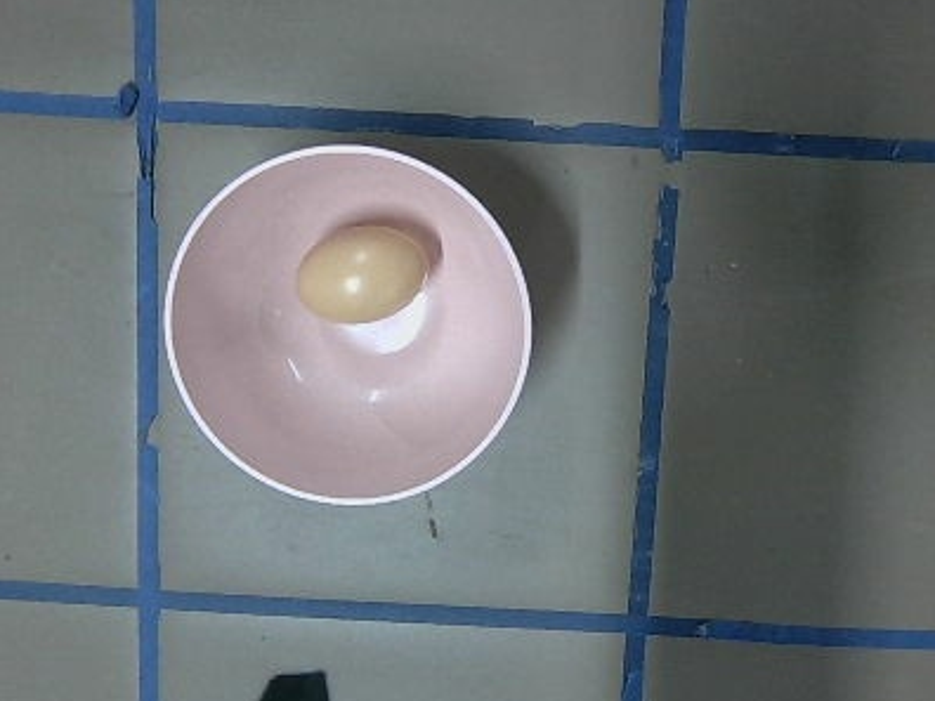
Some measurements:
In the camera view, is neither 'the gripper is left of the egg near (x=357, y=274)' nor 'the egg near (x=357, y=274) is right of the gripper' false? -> No.
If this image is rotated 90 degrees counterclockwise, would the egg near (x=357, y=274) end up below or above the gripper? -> Below.
